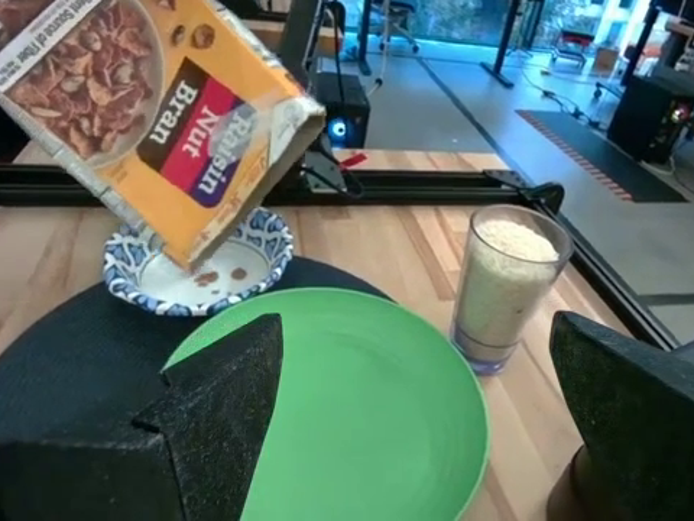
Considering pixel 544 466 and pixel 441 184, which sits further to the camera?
pixel 441 184

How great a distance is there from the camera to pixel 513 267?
35.5 centimetres

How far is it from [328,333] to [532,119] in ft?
11.976

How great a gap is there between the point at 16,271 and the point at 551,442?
0.547 metres

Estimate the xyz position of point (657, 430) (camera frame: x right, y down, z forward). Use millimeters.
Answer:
(48, 26, 69)

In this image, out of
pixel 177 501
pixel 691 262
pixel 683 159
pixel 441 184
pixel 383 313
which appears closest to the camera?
pixel 177 501

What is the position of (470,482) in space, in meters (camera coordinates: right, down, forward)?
(0.084, 0.151, 0.313)

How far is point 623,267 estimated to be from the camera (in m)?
2.024

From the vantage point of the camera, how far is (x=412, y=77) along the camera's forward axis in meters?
4.167

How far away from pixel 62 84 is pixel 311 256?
286 mm

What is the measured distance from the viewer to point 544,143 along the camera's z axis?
3.170 m

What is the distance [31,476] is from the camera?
0.137 feet

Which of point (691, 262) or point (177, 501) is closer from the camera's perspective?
point (177, 501)

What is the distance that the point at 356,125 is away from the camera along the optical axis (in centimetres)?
217.2

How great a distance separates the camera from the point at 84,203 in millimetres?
620

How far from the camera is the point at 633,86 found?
316.7 cm

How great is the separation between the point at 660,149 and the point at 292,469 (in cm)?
365.2
